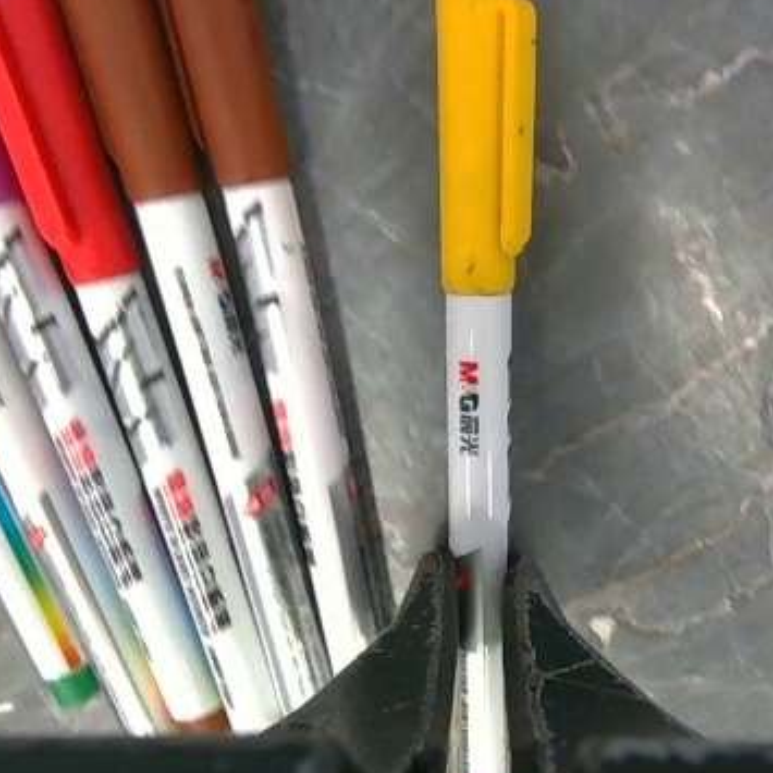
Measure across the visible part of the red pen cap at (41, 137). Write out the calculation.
Physical span ≈ 1.2 cm
Endpoints: (8, 149), (94, 119)
Span in the image = √((94 - 8)² + (149 - 119)²) = 91 px
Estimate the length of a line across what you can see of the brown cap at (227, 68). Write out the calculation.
Physical span ≈ 1.2 cm
Endpoints: (184, 79), (266, 59)
Span in the image = √((266 - 184)² + (79 - 59)²) = 84 px
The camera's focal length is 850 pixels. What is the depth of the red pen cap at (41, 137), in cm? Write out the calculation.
Depth = focal length · physical span / span in the image = 850 · 1.2 / 91 = 11.2 cm
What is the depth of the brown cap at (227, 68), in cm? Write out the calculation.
Depth = focal length · physical span / span in the image = 850 · 1.2 / 84 = 12.1 cm
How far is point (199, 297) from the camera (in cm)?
12.7
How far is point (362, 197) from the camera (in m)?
0.130
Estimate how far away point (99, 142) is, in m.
0.121
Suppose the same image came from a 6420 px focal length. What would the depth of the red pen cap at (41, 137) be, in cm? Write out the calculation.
Depth = focal length · physical span / span in the image = 6420 · 1.2 / 91 = 84.7 cm
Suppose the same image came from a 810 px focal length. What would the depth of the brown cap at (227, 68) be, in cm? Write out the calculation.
Depth = focal length · physical span / span in the image = 810 · 1.2 / 84 = 11.6 cm
